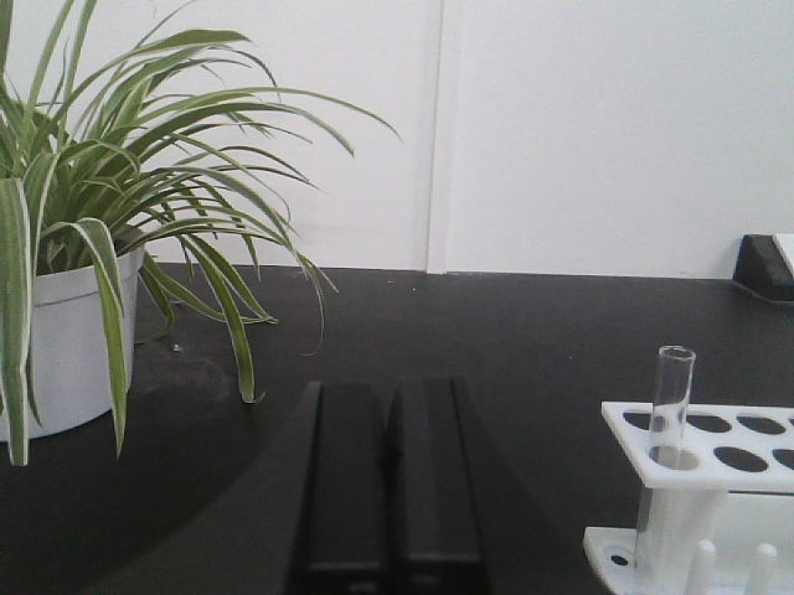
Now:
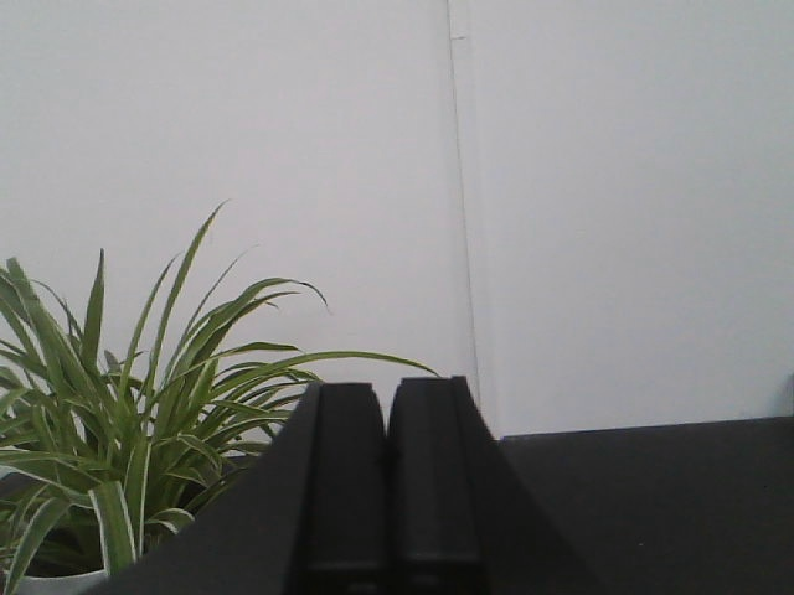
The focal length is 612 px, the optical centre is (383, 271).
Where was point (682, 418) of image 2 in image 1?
[625, 271]
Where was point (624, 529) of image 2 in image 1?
[558, 346]
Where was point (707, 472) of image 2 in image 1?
[644, 312]
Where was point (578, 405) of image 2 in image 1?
[526, 248]
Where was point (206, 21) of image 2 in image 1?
out of view
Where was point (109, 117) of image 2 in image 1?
out of view
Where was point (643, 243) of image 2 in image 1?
[622, 82]
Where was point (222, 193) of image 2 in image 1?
out of view
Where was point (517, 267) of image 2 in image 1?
[489, 92]
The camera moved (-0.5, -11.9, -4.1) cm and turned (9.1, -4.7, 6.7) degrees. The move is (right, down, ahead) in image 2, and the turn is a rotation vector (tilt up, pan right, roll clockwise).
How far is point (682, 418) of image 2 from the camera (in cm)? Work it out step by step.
Match in image 1: (625, 271)
Lens distortion: small
Corrected for the turn = (625, 271) rotated by (-9.1, 4.7, -6.7) degrees = (692, 338)
Parallax in y = 338 - 418 = -80 px
Pixels from centre = 338 - 271 = 67 px
Depth = (focal length * move down - pixels from centre * move ahead) / parallax = (612 * (-11.9) - 67 * (-4.1)) / (-80) = (-7282.8 - (-274.7)) / (-80) = -7008.1 / (-80) = 87.6 cm
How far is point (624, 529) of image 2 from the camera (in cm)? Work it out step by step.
Match in image 1: (558, 346)
Lens distortion: small
Corrected for the turn = (558, 346) rotated by (-9.1, 4.7, -6.7) degrees = (634, 425)
Parallax in y = 425 - 529 = -104 px
Pixels from centre = 425 - 271 = 154 px
Depth = (focal length * move down - pixels from centre * move ahead) / parallax = (612 * (-11.9) - 154 * (-4.1)) / (-104) = (-7282.8 - (-631.4)) / (-104) = -6651.4 / (-104) = 64.0 cm
